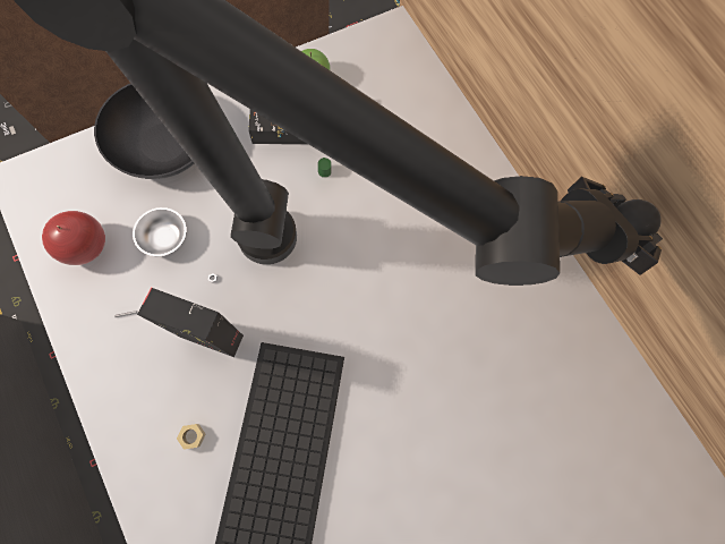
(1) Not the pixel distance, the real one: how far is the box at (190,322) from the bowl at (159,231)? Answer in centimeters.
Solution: 27.6 cm
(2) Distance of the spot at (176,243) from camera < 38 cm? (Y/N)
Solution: N
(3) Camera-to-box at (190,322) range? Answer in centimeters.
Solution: 57.4 cm
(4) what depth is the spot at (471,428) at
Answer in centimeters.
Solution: 73.2 cm
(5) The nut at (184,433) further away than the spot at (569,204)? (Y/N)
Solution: Y
